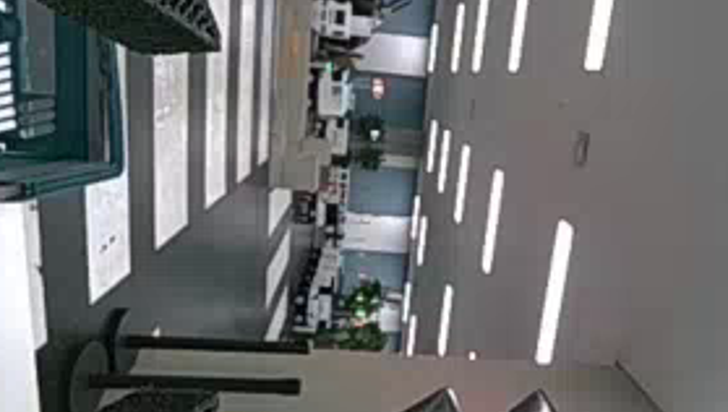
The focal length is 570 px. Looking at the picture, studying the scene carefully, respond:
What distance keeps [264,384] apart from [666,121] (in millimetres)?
2450

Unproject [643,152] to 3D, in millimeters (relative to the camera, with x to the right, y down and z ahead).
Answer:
(1643, -318, 3162)

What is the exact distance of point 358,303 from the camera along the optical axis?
10509 millimetres

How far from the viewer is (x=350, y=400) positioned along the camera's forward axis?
2.773 m

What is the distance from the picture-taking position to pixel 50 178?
1.206 feet

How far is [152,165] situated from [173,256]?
0.666 metres

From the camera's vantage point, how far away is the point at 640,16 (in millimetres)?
3340

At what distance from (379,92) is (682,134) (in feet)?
29.602

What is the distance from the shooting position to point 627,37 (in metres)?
3.509

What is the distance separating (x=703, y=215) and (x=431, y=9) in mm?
9743

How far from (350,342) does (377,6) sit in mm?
5865

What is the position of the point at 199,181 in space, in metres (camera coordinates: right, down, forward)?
(-1.087, -0.164, 3.971)

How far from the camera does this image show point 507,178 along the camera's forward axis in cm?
621.4

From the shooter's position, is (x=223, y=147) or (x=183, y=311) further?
(x=223, y=147)

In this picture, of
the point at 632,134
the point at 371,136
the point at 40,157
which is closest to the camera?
the point at 40,157

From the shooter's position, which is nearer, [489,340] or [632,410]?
[632,410]

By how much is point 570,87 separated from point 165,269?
3.308m

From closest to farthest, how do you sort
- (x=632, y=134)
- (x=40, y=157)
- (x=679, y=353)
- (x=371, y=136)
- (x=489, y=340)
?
1. (x=40, y=157)
2. (x=679, y=353)
3. (x=632, y=134)
4. (x=489, y=340)
5. (x=371, y=136)

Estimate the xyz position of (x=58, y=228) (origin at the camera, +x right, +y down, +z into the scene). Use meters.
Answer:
(-1.103, 0.083, 2.206)

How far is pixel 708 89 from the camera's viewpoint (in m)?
2.549

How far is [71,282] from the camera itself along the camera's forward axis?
233.5 centimetres

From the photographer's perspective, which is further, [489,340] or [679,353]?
[489,340]

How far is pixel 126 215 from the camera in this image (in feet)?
9.194
